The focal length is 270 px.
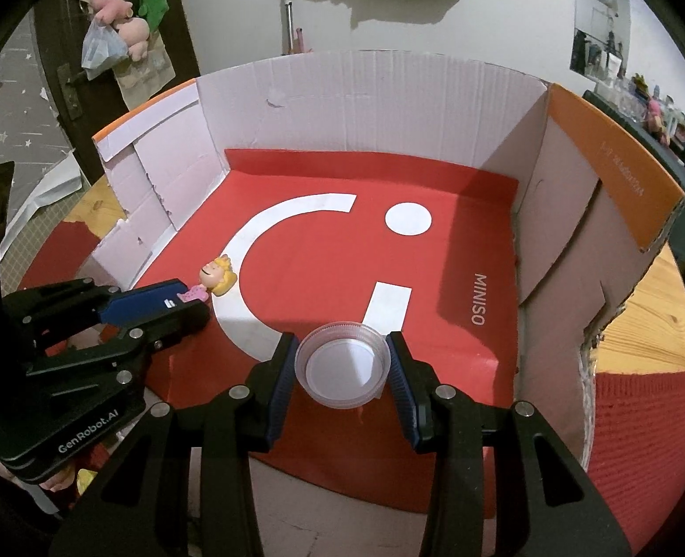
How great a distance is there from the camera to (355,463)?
9.4 centimetres

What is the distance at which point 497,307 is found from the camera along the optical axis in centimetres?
13.4

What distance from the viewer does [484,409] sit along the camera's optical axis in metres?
0.071

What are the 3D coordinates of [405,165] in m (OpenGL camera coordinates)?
(0.047, 0.083, -0.185)

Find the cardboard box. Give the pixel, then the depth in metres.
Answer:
(364, 104), 0.161 metres

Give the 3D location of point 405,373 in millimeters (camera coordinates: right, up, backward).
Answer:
(22, -33, -88)

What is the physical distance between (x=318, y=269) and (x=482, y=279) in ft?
0.327

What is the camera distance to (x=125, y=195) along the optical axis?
14.7cm

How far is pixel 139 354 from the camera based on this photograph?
8.9 cm

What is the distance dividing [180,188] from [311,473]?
0.752 ft

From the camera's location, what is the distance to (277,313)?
14.7cm

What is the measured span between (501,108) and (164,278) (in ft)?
0.849

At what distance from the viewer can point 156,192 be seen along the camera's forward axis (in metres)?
0.174

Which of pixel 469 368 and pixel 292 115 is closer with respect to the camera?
pixel 469 368

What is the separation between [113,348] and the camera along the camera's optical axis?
3.18 inches

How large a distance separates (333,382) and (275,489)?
0.057 metres

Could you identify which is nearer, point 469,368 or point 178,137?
point 469,368

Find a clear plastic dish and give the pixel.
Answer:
(342, 364)

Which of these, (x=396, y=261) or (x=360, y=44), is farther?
(x=360, y=44)
